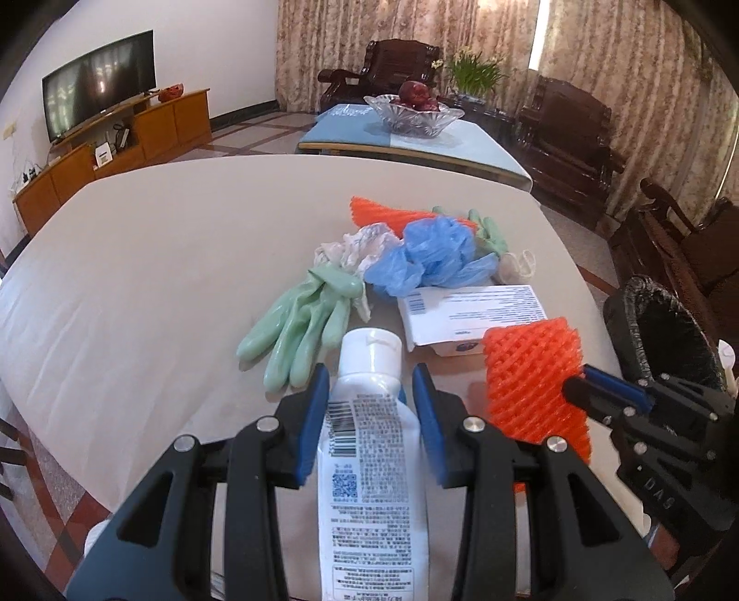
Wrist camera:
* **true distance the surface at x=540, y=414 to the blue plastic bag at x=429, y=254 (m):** 0.132
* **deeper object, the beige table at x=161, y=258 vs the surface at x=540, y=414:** beige table at x=161, y=258
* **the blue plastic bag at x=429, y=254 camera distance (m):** 0.200
